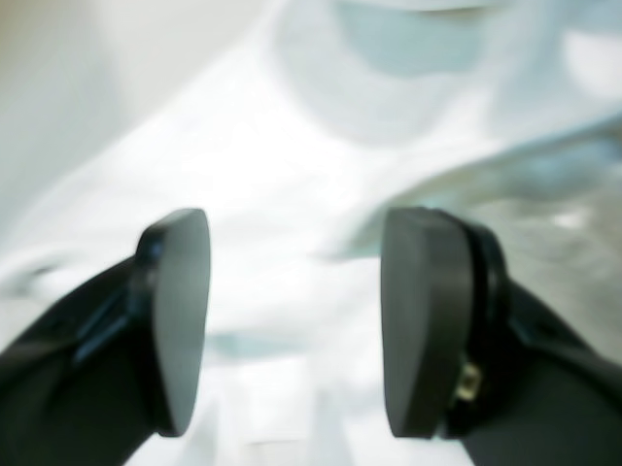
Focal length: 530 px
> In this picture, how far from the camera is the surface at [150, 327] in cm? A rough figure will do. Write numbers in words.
Eight centimetres.
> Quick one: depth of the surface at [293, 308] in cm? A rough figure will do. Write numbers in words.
Twenty-five centimetres.
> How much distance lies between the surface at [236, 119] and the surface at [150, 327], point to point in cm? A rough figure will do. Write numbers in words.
Twenty-two centimetres.
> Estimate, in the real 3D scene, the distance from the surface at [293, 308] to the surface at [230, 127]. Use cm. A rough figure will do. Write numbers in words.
Eleven centimetres.
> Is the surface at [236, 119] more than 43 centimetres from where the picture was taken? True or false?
False.
